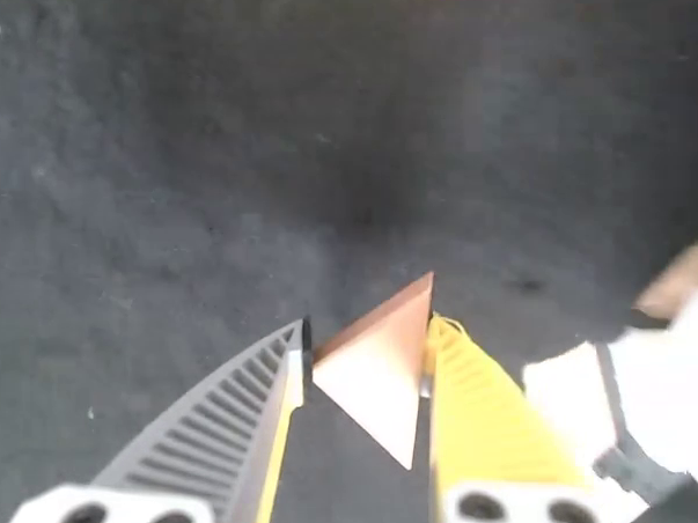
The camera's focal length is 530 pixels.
The distance between the camera and point <518, 111> comes out to 13.8 centimeters.
In this image, the depth of point <236, 215> is roughly 14.5 centimeters.
Point <550, 90> appears at a camera distance of 13.7 centimeters.
The distance between the lens and point <125, 366> is 16.5 centimeters.
In this photo, of point <366, 469> and point <36, 271>, the more distant one is point <366, 469>.
The camera depth at point <292, 265> is 15.3 centimeters.
The segment joining point <292, 265> and point <236, 215> has a length of 2.2 centimeters.
